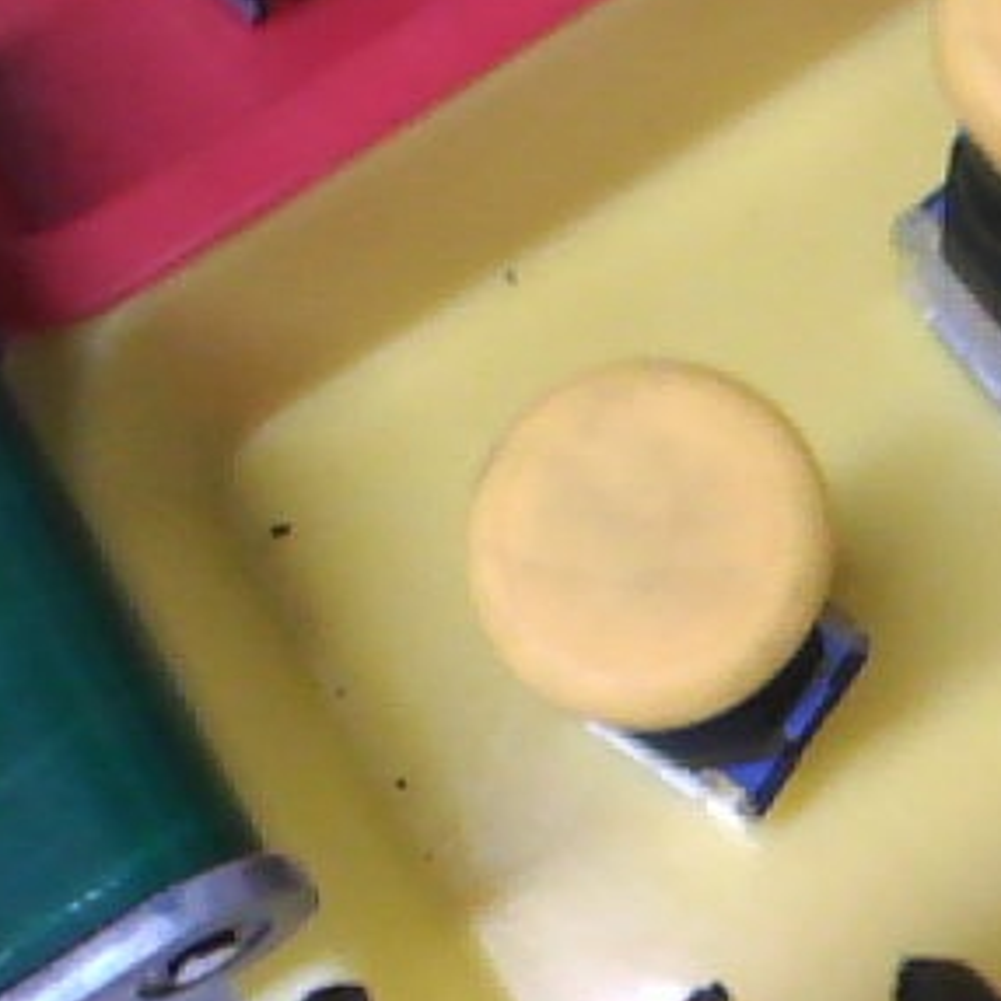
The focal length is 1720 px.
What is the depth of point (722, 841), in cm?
24.1
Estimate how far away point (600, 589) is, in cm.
17.3
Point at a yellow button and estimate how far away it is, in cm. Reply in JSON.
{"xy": [652, 554], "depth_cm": 17.3}
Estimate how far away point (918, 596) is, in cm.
24.5
